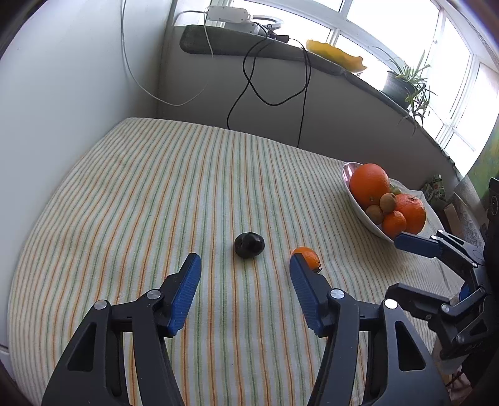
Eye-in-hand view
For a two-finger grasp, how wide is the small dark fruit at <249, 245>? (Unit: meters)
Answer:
0.027m
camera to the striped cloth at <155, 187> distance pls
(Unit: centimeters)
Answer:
19.1cm
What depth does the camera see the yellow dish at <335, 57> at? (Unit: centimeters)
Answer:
37.6cm
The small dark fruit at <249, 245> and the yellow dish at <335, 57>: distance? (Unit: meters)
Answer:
0.564m
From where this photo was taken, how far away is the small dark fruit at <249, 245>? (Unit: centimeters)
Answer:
15.7cm
